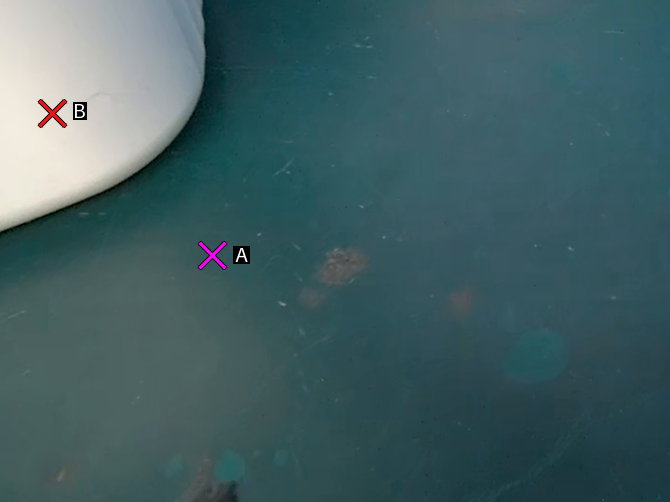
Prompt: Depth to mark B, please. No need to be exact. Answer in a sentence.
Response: Mark B appears at a camera distance of 215 mm.

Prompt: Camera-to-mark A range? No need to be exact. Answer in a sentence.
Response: The camera sees mark A at a depth of 228 mm.

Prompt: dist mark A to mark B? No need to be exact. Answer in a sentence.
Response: In the real scene, mark A and mark B are separated by 59 mm, point to point.

